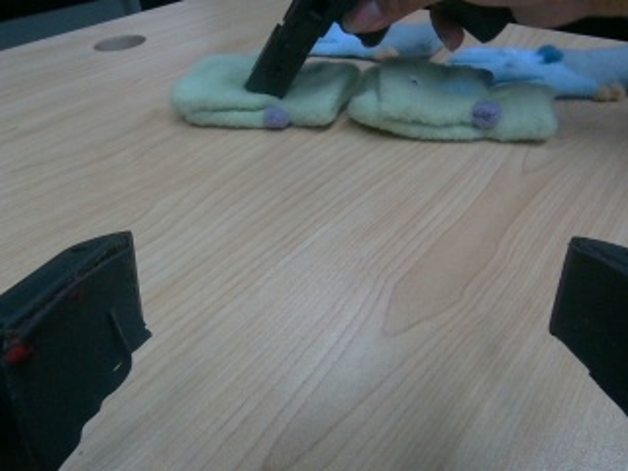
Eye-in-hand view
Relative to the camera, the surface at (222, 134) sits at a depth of 0.26 m.
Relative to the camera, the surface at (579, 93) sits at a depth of 0.28 m.
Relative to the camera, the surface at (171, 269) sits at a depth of 0.17 m.
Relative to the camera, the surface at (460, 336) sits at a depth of 0.15 m.
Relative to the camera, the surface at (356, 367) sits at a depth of 0.14 m.
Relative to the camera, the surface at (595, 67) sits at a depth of 0.28 m.
